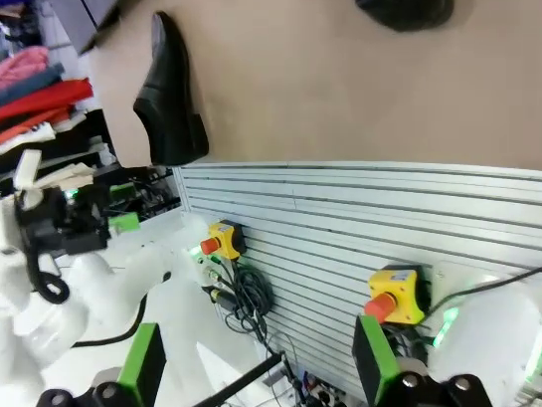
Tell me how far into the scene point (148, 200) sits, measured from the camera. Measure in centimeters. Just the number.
357.8
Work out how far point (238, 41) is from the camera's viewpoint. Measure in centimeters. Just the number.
46.2
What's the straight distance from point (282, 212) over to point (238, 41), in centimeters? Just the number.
38.7
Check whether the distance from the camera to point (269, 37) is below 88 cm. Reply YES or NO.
YES
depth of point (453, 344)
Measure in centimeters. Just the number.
43.8
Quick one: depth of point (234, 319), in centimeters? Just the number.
108.4
